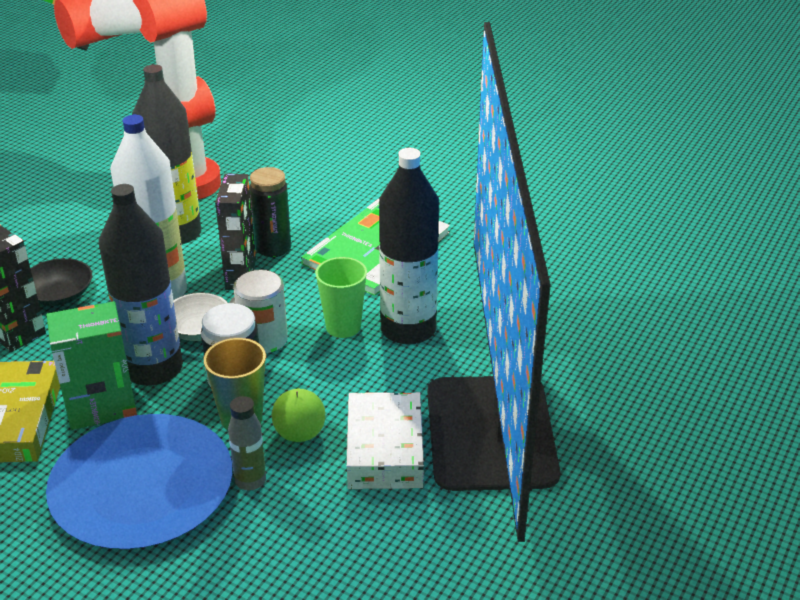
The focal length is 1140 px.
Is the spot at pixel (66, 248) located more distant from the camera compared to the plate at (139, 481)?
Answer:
Yes
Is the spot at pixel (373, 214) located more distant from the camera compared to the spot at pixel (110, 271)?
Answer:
Yes
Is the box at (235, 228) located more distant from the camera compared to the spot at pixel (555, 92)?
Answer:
No
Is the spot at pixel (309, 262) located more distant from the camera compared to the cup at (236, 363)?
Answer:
Yes
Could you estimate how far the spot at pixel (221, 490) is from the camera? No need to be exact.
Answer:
1.5 m
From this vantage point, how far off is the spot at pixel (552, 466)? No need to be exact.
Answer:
1.5 m
